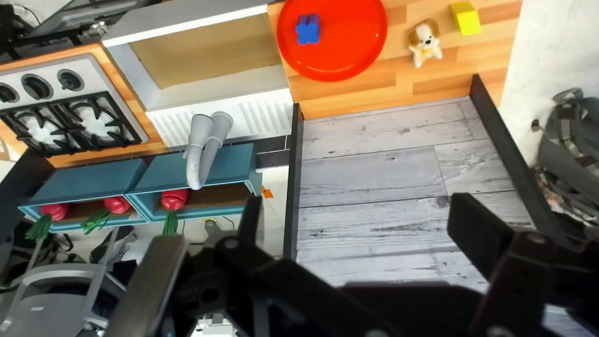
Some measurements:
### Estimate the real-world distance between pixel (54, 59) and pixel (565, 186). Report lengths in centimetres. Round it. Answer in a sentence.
Between pixel (54, 59) and pixel (565, 186), the distance is 181 cm.

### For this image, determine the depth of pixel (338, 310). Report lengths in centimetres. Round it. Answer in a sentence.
The distance between the lens and pixel (338, 310) is 8 cm.

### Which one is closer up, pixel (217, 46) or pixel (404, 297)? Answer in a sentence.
Checking pixel (217, 46) against pixel (404, 297), the one with less depth is pixel (404, 297).

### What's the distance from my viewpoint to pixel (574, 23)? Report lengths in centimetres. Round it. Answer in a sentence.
Seen from the camera, pixel (574, 23) lies at a depth of 112 cm.

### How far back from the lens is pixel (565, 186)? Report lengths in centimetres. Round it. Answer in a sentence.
From the lens, pixel (565, 186) is about 145 cm away.

